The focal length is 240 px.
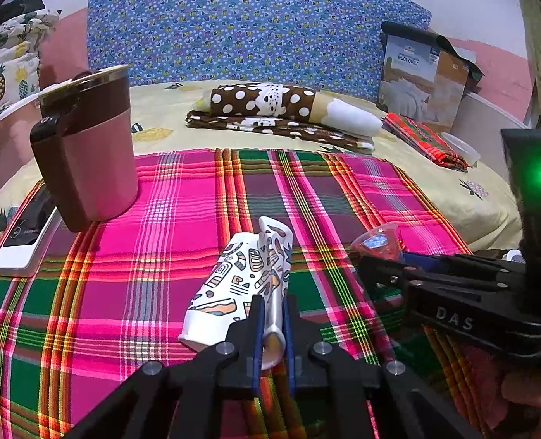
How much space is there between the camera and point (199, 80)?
40.52 inches

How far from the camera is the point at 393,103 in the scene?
3.568 ft

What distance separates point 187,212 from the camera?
20.9 cm

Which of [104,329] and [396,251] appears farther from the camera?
[396,251]

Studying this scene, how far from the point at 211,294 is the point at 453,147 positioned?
1.178 meters

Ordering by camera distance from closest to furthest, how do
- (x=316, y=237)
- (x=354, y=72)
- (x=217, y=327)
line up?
(x=217, y=327), (x=316, y=237), (x=354, y=72)

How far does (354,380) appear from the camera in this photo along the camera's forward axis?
0.056m

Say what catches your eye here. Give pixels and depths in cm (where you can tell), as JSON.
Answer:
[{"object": "crumpled patterned paper cup", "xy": [237, 287], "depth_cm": 12.2}, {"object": "plaid blanket", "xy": [183, 221], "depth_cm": 20.0}, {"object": "pink tumbler", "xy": [89, 155], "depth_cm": 14.0}, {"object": "white phone", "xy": [23, 244]}]

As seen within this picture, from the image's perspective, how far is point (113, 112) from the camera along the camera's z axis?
144 millimetres

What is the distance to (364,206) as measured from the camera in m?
0.244

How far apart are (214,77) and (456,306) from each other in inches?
50.35

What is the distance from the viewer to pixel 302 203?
9.44 inches

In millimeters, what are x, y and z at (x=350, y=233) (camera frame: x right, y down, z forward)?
(74, 12, 214)

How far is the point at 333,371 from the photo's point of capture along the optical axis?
0.201 feet

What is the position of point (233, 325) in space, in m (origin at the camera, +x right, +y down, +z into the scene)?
(-0.015, 0.042, 0.089)

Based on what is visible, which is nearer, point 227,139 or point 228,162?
point 228,162

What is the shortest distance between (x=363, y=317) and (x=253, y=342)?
10.4cm

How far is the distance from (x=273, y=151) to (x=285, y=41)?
1.056m
